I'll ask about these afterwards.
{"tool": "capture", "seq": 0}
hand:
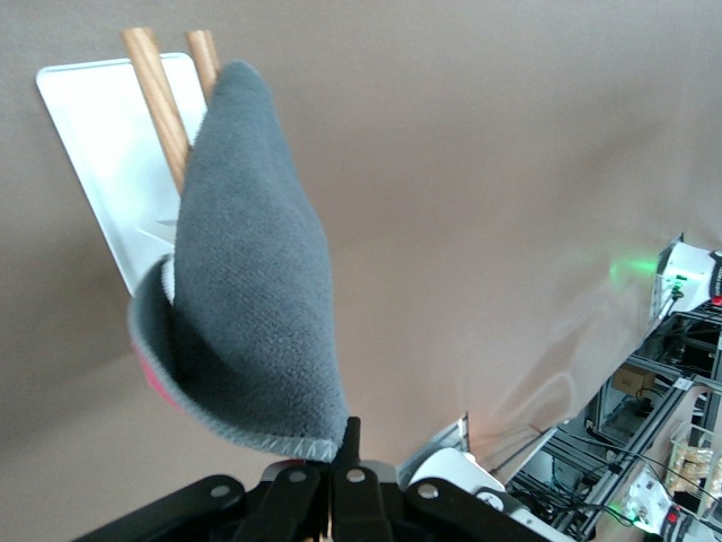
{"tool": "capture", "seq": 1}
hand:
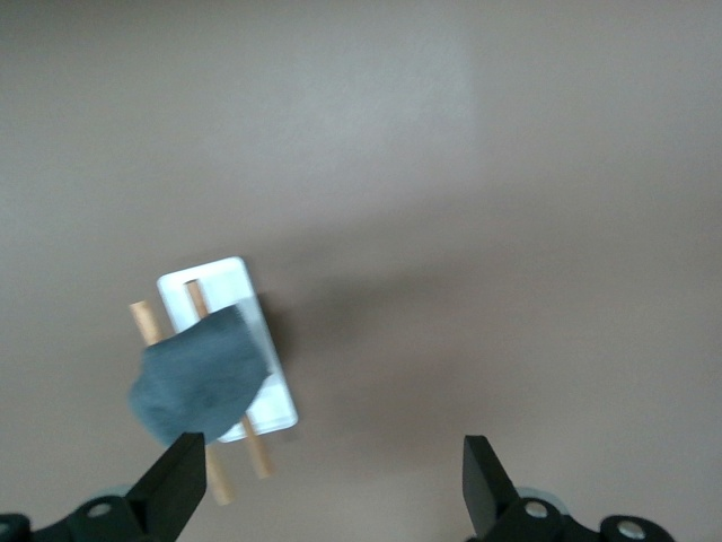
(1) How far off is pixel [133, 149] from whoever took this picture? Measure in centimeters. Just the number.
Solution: 48.9
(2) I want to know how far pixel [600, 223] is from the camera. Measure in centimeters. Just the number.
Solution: 53.4
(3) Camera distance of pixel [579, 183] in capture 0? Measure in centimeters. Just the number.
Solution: 81.1
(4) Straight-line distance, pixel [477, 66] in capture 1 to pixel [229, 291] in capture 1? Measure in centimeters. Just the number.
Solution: 38.9
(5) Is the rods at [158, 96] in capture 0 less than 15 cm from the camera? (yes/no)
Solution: No.
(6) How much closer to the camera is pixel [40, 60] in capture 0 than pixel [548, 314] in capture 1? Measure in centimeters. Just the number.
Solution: 28.0
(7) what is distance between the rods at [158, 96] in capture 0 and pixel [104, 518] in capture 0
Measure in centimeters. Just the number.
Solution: 36.9
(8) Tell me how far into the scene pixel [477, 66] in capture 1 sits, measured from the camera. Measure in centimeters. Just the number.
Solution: 47.9
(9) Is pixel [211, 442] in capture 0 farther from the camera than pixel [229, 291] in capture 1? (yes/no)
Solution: No.
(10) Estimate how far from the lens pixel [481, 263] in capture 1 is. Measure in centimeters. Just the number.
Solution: 54.3
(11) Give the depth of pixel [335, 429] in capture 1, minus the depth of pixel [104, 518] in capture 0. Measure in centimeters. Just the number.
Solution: 21.9
